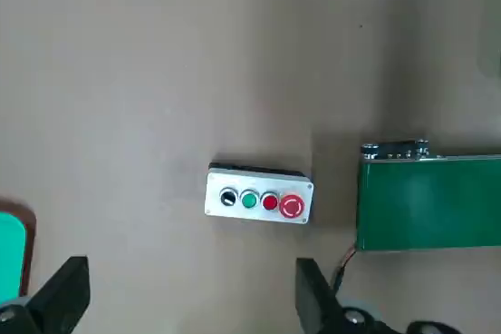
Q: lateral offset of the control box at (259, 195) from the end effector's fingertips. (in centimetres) Right by 7.5 centimetres
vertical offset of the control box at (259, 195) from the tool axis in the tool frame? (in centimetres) Down by 7.3 centimetres
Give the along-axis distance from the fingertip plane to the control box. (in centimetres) About 39.8 centimetres
